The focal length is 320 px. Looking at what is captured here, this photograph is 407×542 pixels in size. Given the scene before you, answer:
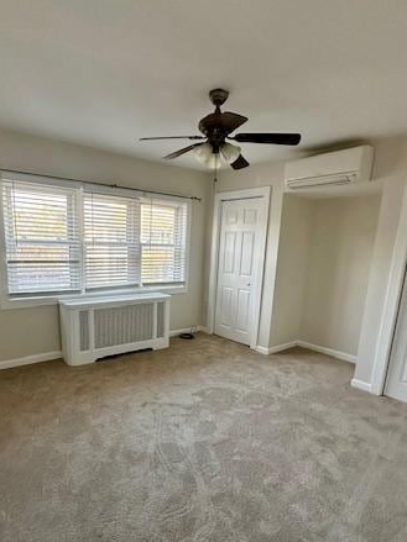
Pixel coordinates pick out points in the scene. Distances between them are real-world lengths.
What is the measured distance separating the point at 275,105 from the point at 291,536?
287 centimetres

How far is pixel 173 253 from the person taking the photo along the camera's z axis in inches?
187

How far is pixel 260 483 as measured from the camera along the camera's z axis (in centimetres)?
190

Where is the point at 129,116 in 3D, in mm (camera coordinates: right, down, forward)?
(-663, -1314, 2853)

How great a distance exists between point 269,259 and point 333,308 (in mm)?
1148

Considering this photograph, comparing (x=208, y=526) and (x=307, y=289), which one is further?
(x=307, y=289)

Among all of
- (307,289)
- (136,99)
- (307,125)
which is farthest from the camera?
(307,289)

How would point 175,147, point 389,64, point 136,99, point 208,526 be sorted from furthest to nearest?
point 175,147 > point 136,99 > point 389,64 > point 208,526

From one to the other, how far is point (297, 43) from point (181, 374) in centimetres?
292

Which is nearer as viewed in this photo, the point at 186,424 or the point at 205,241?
the point at 186,424

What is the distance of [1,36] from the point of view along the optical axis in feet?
5.86

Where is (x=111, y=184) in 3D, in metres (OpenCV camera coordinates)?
(-1.15, -1.04, 3.94)

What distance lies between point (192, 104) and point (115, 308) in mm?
2298

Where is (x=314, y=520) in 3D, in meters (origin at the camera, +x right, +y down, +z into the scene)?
(0.61, 1.38, 1.66)

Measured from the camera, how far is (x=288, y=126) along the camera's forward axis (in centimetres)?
316

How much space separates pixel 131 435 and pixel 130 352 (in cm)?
177

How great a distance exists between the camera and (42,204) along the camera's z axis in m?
3.44

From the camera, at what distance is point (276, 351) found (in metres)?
4.44

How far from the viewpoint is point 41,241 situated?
135 inches

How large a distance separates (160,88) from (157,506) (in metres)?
2.70

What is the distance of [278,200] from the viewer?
165 inches

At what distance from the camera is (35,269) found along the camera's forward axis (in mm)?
3421
